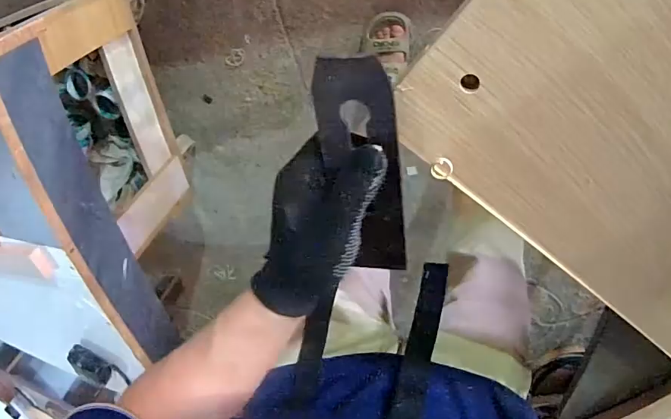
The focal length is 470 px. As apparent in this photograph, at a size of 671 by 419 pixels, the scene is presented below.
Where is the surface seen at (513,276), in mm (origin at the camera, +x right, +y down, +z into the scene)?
(255, 102, 636)

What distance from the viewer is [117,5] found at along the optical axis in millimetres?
881

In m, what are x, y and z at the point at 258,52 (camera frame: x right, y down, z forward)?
(-0.200, -0.405, 1.157)

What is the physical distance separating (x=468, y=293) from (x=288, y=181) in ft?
1.23

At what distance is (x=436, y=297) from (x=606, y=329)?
213 millimetres

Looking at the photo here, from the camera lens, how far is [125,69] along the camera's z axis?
980 mm

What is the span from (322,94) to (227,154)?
113.4cm

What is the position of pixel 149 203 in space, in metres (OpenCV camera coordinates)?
(-0.445, -0.005, 1.067)

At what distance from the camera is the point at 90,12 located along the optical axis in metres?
0.81

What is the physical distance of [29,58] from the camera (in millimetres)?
420

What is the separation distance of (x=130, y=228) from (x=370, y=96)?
90.0 centimetres

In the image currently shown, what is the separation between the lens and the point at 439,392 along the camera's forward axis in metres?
0.49

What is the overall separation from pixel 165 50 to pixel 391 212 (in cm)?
109.5

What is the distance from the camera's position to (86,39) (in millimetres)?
843

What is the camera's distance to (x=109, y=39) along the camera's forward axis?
905 millimetres

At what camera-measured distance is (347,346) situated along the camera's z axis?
0.55 metres

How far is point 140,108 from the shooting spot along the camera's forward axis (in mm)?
1038

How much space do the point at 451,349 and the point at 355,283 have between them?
168mm
